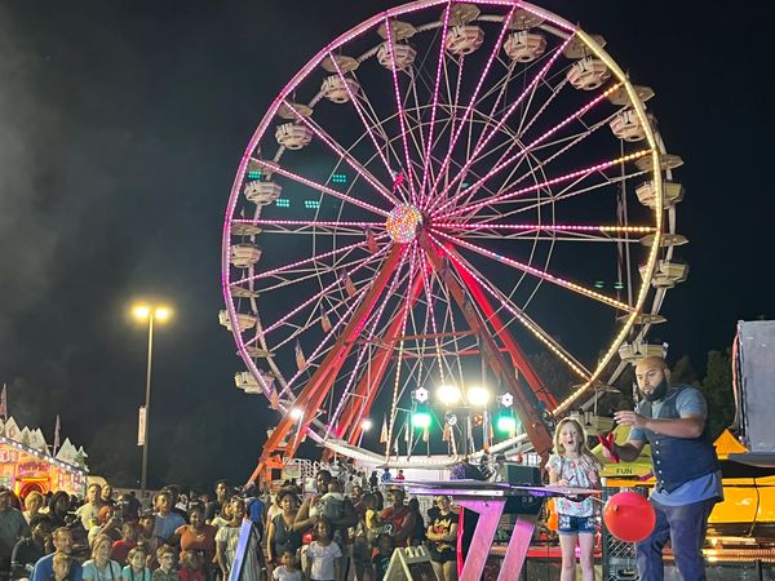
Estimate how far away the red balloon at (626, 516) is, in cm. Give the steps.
Endpoints: (602, 516), (656, 516)
Physical size ≈ 30.1 cm
Apparent size = 656 - 602 = 54 px
Focal length ≈ 990 px
Depth = focal length × physical size / apparent size = 990 × 30.1 / 54 = 551.8 cm
